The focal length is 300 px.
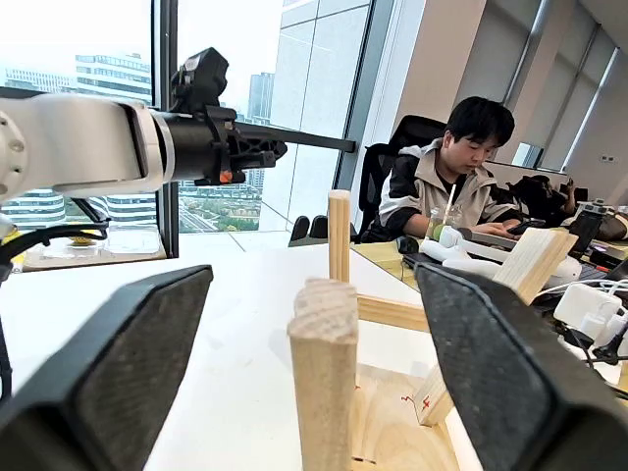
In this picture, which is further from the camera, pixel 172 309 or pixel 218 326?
pixel 218 326

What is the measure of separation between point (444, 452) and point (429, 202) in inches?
40.52

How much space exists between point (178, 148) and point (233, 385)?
0.26m

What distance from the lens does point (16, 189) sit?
0.568ft

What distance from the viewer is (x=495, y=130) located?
1.04m

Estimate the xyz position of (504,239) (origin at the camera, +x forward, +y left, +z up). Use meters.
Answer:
(0.827, -0.529, 0.036)

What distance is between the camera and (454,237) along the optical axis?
750mm

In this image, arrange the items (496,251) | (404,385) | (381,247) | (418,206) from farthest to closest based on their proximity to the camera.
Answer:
(418,206) → (381,247) → (496,251) → (404,385)

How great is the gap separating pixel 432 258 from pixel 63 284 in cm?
75.2

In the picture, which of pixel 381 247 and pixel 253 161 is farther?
pixel 381 247

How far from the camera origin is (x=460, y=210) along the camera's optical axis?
1.24 meters

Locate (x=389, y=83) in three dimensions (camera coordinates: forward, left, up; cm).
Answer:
(164.0, -41.5, 92.8)

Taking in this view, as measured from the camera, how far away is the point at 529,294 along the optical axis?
0.21 meters

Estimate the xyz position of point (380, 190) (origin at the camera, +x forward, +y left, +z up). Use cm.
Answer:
(140.7, -31.6, 29.4)

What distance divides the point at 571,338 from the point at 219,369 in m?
0.58

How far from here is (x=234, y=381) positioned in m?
0.34

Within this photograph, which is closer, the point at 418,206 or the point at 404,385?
the point at 404,385

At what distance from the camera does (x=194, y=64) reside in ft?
0.83

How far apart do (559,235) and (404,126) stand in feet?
4.29

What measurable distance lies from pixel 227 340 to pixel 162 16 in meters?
1.45

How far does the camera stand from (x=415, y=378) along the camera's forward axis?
1.273 feet

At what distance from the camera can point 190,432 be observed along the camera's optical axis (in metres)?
0.28

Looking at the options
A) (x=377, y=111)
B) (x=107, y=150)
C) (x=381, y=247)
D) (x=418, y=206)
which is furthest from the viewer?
(x=377, y=111)
